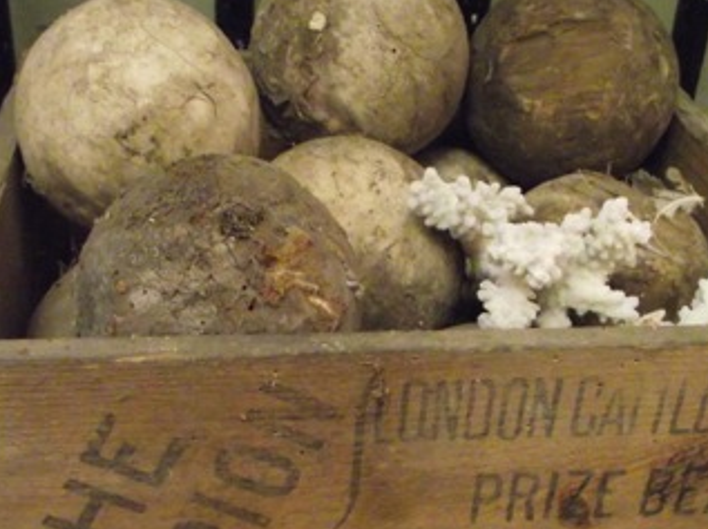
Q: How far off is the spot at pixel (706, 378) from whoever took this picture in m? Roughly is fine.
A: 0.72m.
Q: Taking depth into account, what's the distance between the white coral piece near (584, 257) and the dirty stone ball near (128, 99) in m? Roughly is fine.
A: 0.23m.
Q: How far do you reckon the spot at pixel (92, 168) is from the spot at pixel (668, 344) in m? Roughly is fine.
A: 0.28m.
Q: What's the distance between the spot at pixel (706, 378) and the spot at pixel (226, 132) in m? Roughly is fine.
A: 0.26m.
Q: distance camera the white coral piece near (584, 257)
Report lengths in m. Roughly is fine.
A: 0.80m.
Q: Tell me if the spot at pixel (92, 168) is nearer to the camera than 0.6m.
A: No.
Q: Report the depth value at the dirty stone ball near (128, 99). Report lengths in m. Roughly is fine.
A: 0.79m.
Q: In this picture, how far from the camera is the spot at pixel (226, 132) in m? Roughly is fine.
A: 0.81m.
